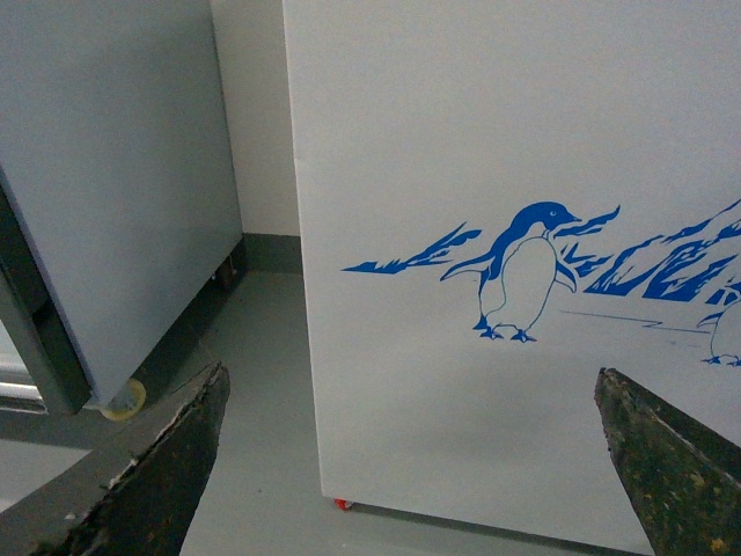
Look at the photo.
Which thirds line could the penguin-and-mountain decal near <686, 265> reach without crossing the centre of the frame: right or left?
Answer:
Right.
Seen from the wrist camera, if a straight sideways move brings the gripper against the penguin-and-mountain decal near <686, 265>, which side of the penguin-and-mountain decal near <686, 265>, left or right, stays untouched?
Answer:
Right.
